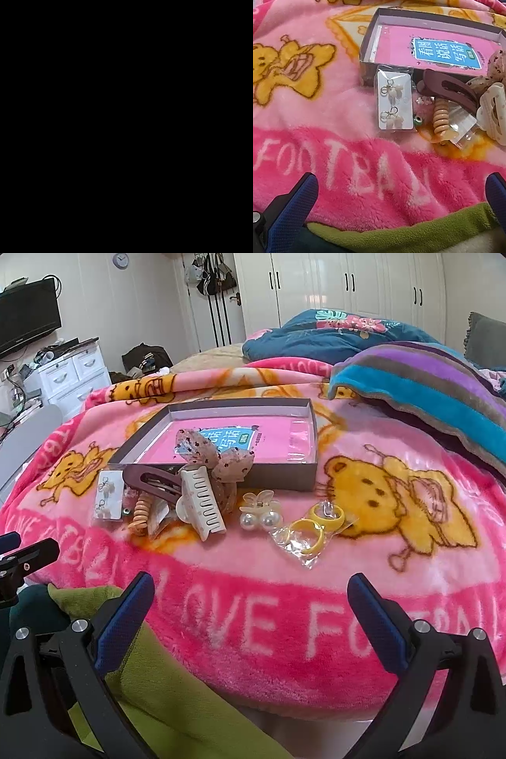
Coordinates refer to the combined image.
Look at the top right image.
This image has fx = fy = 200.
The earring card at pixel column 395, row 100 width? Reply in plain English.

The real-world width of the earring card at pixel column 395, row 100 is close to 4.0 cm.

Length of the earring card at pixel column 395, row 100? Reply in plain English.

The estimate for the length of the earring card at pixel column 395, row 100 is 6.6 cm.

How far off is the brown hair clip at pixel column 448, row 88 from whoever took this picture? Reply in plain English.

Relative to the camera, the brown hair clip at pixel column 448, row 88 sits at a depth of 23.9 cm.

